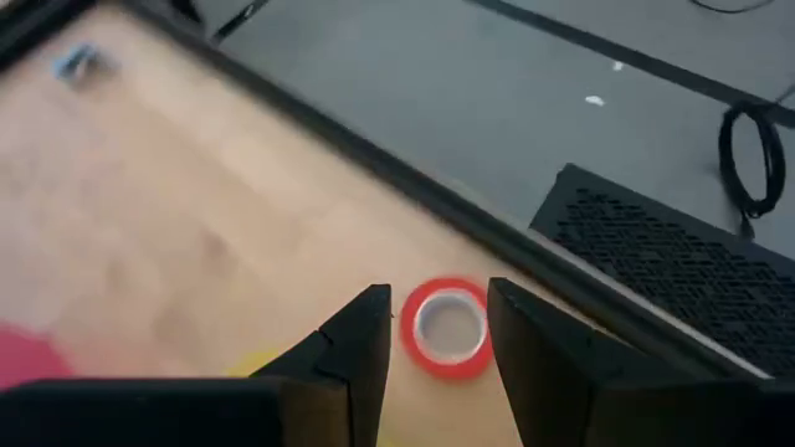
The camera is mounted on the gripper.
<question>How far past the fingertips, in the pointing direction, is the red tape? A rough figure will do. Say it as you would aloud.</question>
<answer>eighty-six millimetres</answer>
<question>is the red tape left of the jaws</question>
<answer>no</answer>
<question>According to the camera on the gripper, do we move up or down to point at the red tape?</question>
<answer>down</answer>
